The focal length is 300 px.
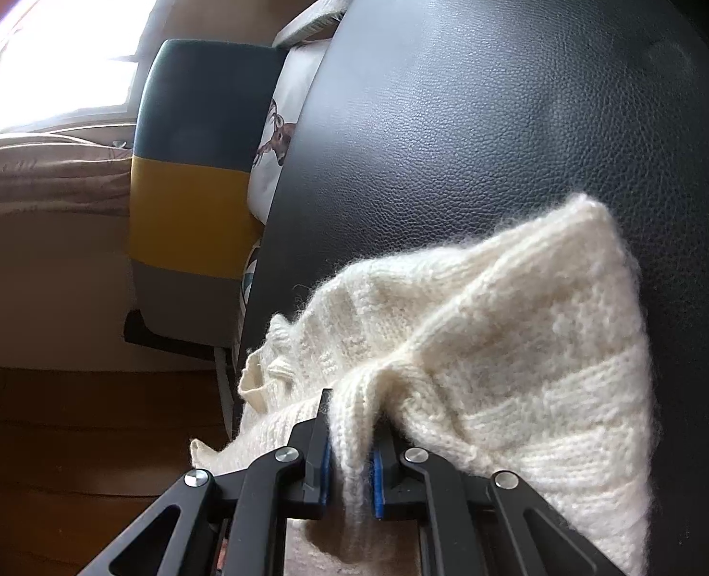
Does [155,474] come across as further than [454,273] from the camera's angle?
Yes

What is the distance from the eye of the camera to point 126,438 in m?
1.031

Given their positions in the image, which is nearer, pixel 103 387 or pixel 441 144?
pixel 441 144

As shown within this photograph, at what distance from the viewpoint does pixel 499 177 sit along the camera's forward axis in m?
0.084

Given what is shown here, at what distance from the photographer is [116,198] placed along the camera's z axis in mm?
769

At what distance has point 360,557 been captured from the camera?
0.071 metres

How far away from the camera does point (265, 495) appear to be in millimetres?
56

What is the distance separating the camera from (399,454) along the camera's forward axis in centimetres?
7.7

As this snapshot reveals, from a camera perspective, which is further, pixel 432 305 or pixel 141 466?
pixel 141 466

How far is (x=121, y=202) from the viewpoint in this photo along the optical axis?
2.617ft

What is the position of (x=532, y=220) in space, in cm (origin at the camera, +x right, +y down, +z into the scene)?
(5.1, -2.0, 7.3)

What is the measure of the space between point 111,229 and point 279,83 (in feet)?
2.889

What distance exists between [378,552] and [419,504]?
3.8 centimetres

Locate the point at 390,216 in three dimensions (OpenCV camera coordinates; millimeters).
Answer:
(17, -33, 135)

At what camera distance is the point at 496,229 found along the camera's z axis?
8.5 centimetres

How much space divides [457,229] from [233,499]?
0.109 meters

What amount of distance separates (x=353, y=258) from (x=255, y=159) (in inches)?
24.45

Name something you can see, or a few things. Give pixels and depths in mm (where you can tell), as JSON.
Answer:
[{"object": "cream knitted sweater", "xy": [504, 328], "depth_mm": 79}, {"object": "bright window", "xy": [73, 55]}, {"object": "black leather seat", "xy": [480, 125], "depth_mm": 89}]
